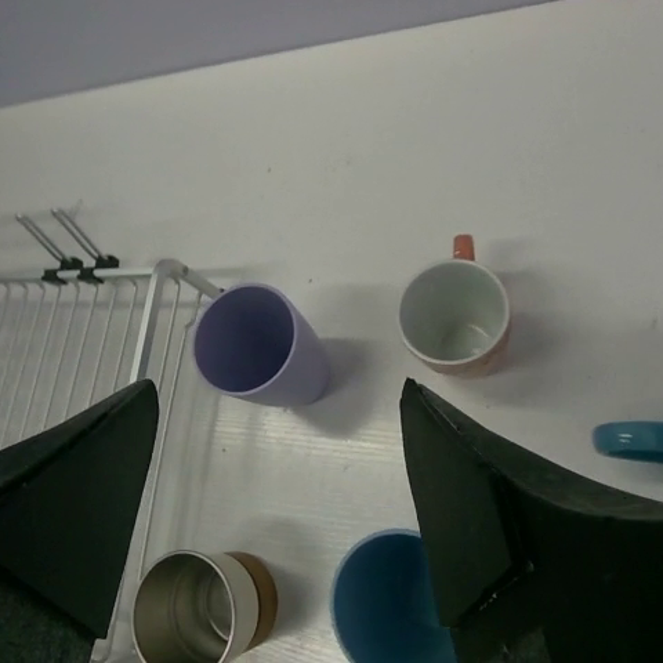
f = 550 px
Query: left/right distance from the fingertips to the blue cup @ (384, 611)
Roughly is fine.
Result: 6 cm right, approximately.
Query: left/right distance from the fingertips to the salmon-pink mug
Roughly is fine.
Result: 12 cm right, approximately.
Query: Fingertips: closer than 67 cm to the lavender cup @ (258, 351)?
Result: Yes
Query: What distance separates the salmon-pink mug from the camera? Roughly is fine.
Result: Close to 39 cm.
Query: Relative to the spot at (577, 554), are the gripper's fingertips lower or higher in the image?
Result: In the image, the gripper's fingertips appear higher than the spot at (577, 554).
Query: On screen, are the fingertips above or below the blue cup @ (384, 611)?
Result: The fingertips appear above the blue cup @ (384, 611) in the frame.
